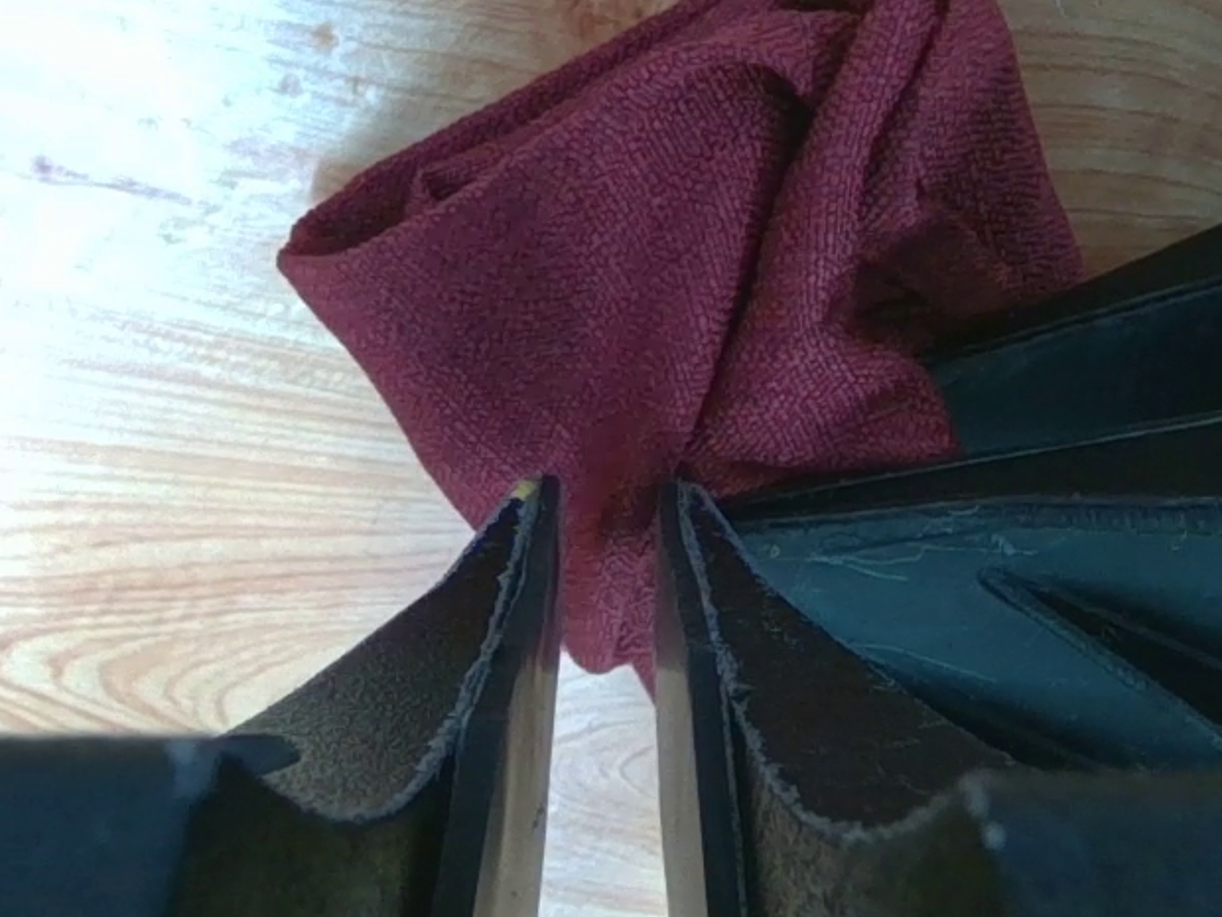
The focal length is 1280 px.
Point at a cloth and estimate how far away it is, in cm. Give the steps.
Location: (637, 277)
Edges: (434, 475), (1013, 55)
Apparent span = √((1013 − 434)² + (475 − 55)²) = 715 px
Actual span ≈ 8.3 cm
Distance from the camera = focal length × actual span ÷ apparent span = 1280 × 8.3 ÷ 715 = 14.9 cm
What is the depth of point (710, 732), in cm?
8.4
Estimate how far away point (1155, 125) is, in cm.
17.1
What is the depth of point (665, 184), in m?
0.140
